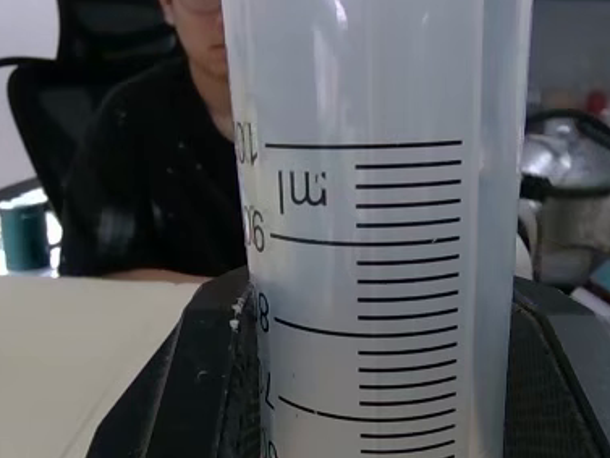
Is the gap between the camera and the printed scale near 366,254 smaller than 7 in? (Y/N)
Y.
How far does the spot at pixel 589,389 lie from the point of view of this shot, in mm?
Approximately 66 mm.
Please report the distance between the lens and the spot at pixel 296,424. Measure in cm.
Approximately 8.3 cm.
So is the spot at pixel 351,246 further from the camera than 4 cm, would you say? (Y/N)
Y.
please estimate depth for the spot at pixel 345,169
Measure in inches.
Approximately 2.8 in.
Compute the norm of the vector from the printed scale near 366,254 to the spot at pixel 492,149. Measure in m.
Approximately 0.019 m.
